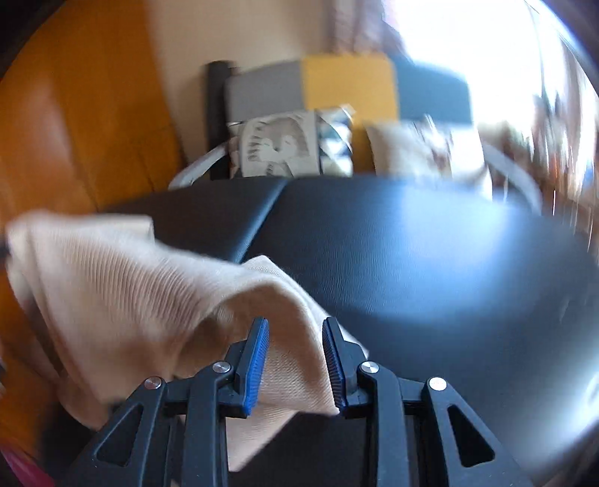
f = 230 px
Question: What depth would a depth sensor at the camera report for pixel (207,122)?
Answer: 959 mm from the camera.

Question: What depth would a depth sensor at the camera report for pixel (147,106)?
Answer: 878 mm from the camera.

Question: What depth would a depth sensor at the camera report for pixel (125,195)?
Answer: 889 mm from the camera.

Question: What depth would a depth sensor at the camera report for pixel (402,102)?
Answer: 690 mm from the camera.

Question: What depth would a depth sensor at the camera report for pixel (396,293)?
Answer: 247 mm from the camera.

